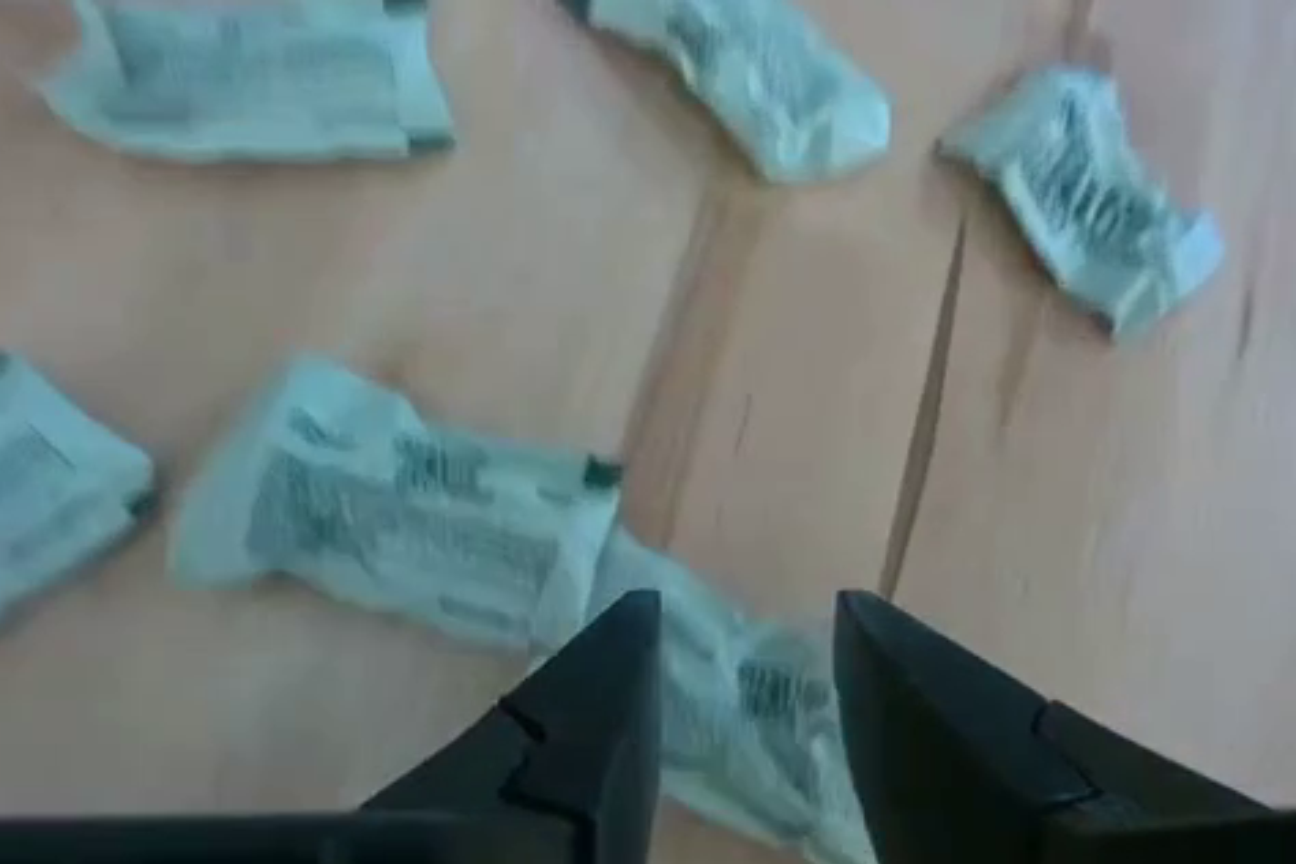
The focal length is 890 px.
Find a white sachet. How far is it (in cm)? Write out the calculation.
Location: (1130, 250)
Edges: (1011, 96), (1180, 301)
Apparent span = sqrt((1180 - 1011)^2 + (301 - 96)^2) = 266 px
Actual span ≈ 4.6 cm
Depth = focal length * actual span / apparent span = 890 * 4.6 / 266 = 15.4 cm
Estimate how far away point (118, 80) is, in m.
0.126
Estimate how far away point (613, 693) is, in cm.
7.7
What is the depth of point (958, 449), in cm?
14.2
